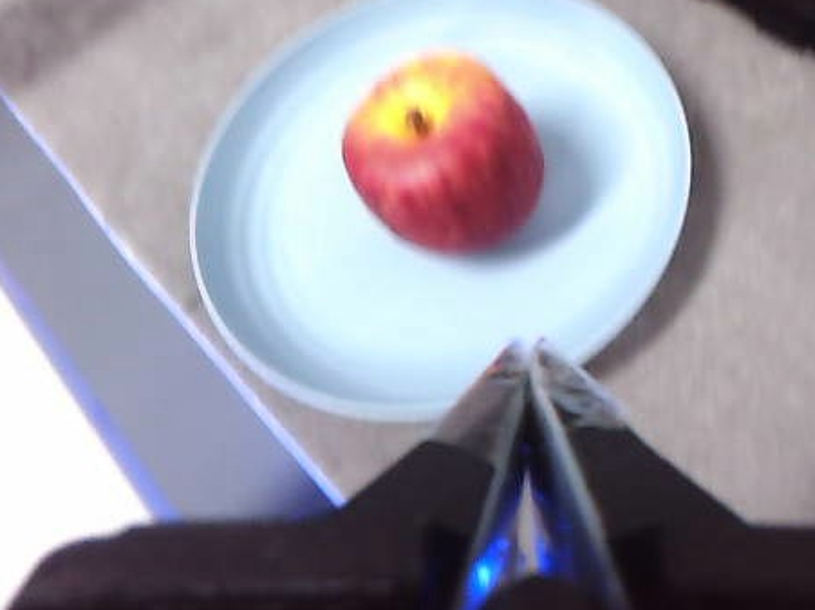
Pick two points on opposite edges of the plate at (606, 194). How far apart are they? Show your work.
Physical size ≈ 19.9 cm
Edges: (198, 283), (680, 102)
Size in pixels = √((680 - 198)² + (283 - 102)²) = 515 px
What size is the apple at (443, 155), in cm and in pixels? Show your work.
Physical size ≈ 7.3 cm
Edges: (380, 81), (510, 233)
Size in pixels = √((510 - 380)² + (233 - 81)²) = 200 px
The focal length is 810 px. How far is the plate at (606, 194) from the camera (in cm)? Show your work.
Depth = focal length × physical size / size in pixels = 810 × 19.9 / 515 = 31.3 cm
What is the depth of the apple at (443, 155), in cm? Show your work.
Depth = focal length × physical size / size in pixels = 810 × 7.3 / 200 = 29.6 cm
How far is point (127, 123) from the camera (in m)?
0.386
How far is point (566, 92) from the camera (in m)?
0.354
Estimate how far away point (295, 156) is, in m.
0.359
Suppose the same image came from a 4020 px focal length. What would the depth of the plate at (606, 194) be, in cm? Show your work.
Depth = focal length × physical size / size in pixels = 4020 × 19.9 / 515 = 155.3 cm
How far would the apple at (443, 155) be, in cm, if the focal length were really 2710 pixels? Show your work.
Depth = focal length × physical size / size in pixels = 2710 × 7.3 / 200 = 98.9 cm
